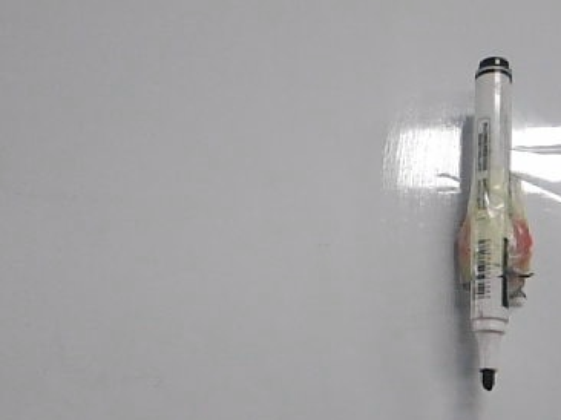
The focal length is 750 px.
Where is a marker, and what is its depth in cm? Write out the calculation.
Pixel: (491, 198)
Opposite edges: (490, 57), (490, 388)
Span in the image = 388 - 57 = 331 px
Actual span ≈ 13.6 cm
Depth = focal length · actual span / span in the image = 750 · 13.6 / 331 = 30.8 cm
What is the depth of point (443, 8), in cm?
34.9
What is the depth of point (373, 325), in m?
0.305
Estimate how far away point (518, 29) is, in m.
0.347
